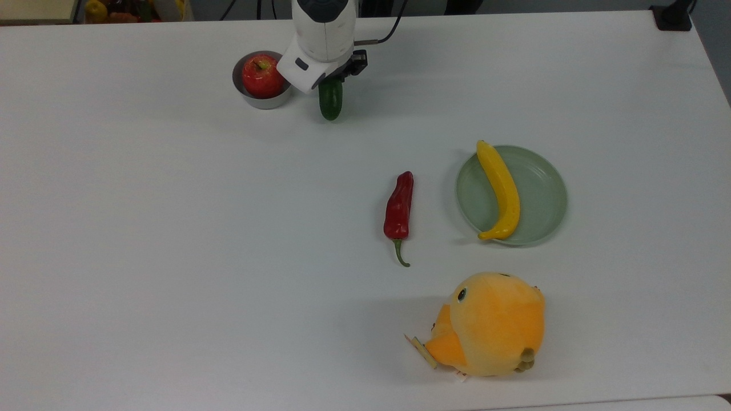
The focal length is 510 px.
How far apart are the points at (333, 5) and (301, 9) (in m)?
0.041
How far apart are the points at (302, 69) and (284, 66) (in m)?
0.029
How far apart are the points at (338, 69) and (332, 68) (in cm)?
5.7
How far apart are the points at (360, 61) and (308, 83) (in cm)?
15.6
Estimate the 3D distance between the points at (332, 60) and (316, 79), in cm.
3.7
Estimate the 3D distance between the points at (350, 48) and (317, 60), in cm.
5.3
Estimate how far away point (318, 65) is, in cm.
76.8
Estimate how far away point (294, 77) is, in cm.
77.7
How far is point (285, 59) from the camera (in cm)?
77.4
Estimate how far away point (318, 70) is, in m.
0.771
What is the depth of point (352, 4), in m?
0.646
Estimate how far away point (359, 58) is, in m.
0.890
